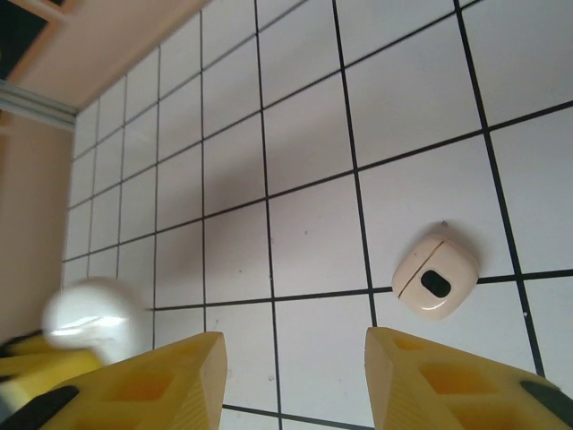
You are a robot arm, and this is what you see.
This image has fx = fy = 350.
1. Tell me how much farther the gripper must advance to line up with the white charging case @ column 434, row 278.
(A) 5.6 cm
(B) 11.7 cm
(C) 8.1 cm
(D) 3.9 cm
(B)
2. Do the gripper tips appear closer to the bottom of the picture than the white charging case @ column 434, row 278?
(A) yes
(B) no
(A)
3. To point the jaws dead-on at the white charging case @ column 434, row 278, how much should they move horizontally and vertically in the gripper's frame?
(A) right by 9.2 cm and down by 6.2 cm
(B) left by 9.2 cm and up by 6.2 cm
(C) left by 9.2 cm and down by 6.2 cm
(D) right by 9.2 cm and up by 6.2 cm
(A)
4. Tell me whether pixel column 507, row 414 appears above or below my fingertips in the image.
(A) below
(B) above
(A)
